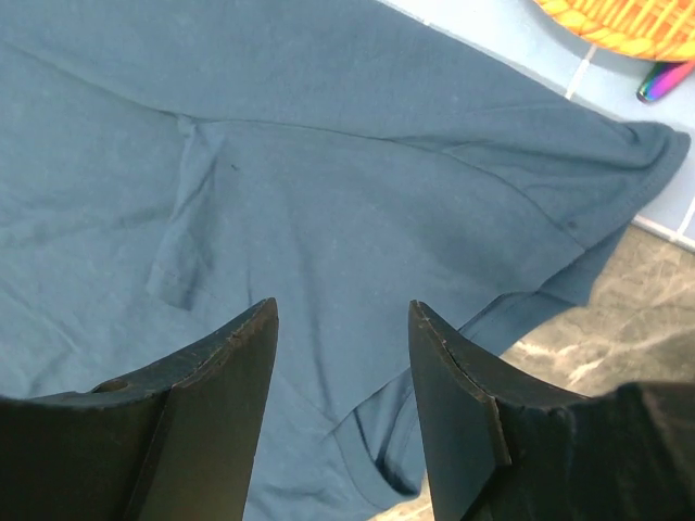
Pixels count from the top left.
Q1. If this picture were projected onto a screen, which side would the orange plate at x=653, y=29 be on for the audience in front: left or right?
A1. Right.

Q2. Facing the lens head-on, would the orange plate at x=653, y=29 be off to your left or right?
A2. Left.

